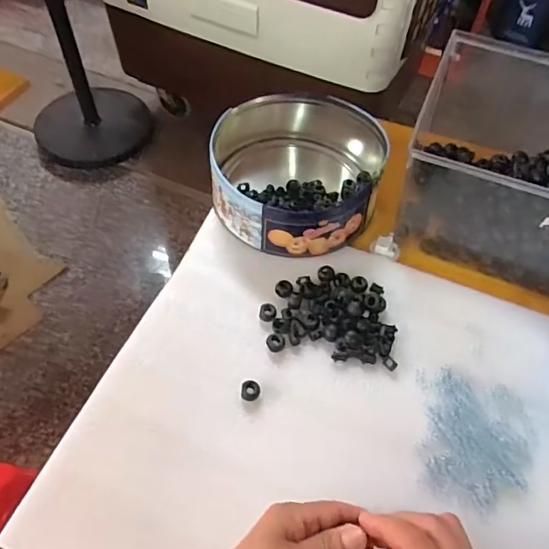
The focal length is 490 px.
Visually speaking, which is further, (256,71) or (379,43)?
(256,71)

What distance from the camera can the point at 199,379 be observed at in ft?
1.425

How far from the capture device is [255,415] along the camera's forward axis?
0.425m

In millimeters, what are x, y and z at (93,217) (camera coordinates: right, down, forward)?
(-465, -146, 1249)

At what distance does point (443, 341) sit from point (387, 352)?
59 millimetres

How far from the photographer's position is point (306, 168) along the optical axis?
61.9 cm

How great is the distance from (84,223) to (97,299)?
259 millimetres

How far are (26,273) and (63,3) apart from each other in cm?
181.5

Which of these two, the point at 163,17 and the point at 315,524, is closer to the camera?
the point at 315,524

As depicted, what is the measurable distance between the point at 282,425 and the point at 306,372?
0.055m

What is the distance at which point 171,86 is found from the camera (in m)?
1.215

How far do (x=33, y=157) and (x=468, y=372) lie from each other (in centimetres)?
136.3

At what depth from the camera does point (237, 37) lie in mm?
1038

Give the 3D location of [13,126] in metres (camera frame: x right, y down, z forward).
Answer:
(-0.770, -0.438, 1.437)

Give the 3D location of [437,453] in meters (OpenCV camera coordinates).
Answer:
(0.138, 0.151, 0.410)

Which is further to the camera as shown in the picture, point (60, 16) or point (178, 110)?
point (60, 16)

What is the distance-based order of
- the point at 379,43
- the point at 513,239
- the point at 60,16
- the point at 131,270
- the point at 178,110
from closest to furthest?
1. the point at 513,239
2. the point at 379,43
3. the point at 131,270
4. the point at 178,110
5. the point at 60,16

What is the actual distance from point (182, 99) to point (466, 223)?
0.885 meters

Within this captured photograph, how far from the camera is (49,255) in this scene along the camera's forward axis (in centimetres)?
115.5

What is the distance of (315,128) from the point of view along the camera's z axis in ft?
1.873

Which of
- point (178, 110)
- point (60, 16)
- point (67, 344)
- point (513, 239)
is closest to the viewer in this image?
point (513, 239)

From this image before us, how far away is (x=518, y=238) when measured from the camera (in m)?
0.533

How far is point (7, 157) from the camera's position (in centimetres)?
140.2
